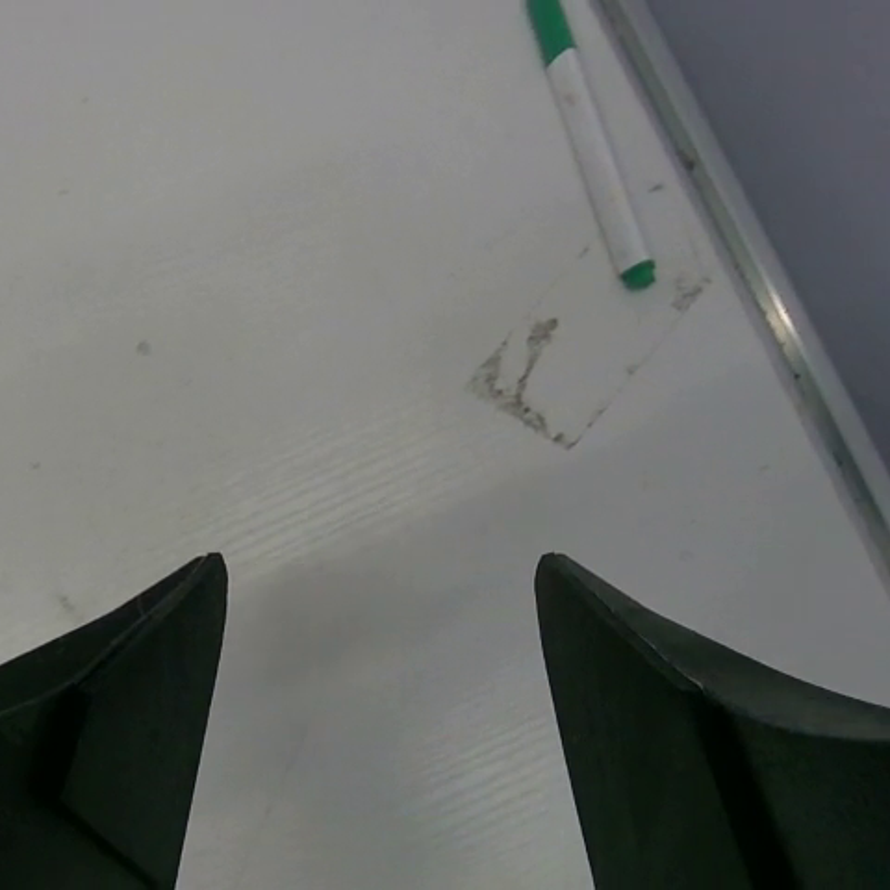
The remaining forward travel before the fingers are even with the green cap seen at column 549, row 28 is 22.3 centimeters.
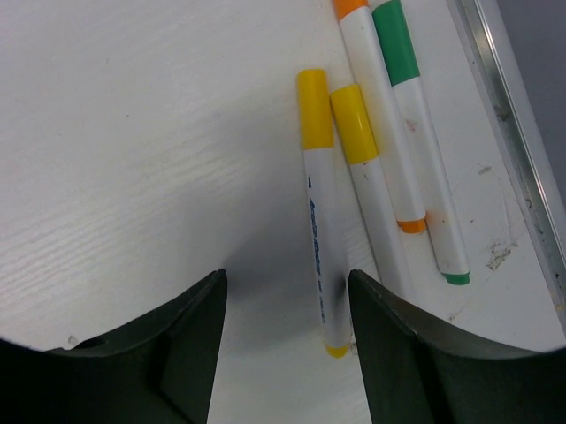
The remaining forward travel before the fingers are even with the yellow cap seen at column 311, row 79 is 4.7 centimeters.
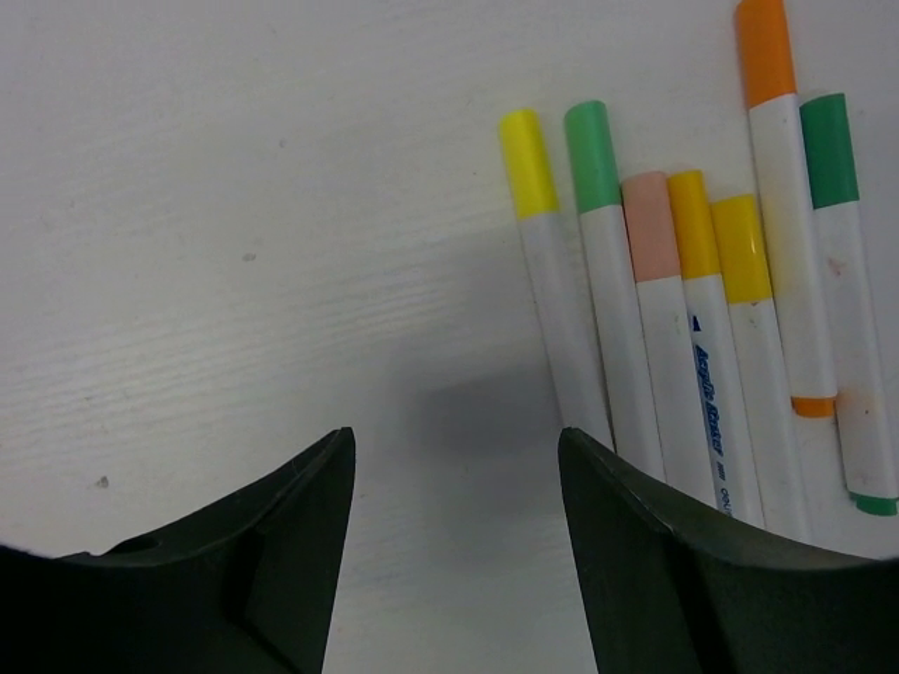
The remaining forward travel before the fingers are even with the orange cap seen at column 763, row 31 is 8.4 centimeters.
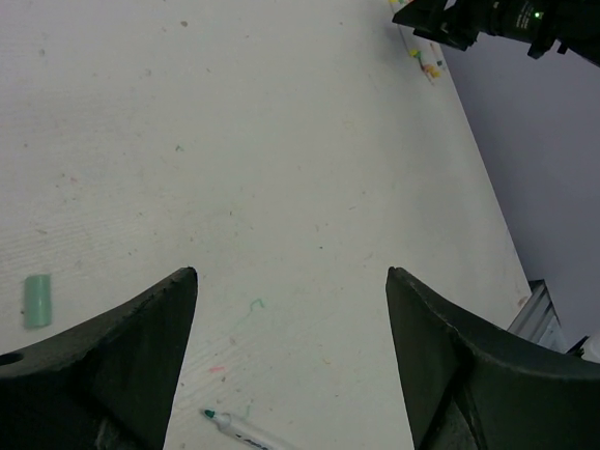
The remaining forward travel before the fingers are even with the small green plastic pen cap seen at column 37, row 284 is 4.6 centimeters.
